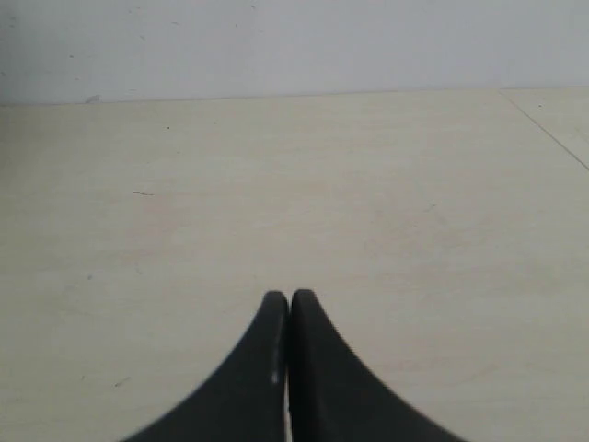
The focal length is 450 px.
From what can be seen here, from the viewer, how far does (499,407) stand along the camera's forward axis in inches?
10.82

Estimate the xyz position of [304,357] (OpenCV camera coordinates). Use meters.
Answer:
(0.002, 0.029, 0.084)

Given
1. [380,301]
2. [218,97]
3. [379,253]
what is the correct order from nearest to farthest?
1. [380,301]
2. [379,253]
3. [218,97]

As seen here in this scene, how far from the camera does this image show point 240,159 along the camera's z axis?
522mm

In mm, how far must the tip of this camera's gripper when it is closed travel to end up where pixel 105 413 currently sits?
217

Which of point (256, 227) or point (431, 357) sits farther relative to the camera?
point (256, 227)

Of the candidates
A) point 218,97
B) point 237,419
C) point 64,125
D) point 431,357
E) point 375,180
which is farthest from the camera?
point 218,97

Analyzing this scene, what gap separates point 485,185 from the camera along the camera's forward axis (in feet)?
1.54

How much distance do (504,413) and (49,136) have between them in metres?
0.57

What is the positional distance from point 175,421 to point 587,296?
37.1cm

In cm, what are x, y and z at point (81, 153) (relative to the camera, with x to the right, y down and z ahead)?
(-25.0, -5.8, 53.9)

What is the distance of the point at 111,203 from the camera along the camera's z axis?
45.6 cm

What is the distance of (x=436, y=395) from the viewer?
0.924 ft

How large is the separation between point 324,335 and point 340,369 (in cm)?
1.2

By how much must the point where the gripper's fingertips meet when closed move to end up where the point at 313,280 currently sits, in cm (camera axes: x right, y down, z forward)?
(1.7, 3.1, 24.4)

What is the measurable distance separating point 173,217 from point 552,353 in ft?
1.07

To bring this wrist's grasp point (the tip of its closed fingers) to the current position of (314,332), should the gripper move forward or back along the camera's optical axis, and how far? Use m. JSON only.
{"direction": "back", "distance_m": 0.028}

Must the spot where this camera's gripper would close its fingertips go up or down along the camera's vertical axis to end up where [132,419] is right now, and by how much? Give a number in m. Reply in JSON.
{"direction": "down", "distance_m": 0.098}

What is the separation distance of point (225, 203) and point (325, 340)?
1.216ft

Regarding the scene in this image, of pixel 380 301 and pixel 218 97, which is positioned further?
pixel 218 97

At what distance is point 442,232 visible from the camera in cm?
41.0

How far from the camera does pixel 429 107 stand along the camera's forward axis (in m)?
0.63

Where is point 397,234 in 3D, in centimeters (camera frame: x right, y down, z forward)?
(9.3, 2.9, 40.8)

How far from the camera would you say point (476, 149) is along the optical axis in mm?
532

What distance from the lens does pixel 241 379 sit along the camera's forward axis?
2.97 inches

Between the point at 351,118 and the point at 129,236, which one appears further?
the point at 351,118

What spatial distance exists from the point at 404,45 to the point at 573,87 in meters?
0.27
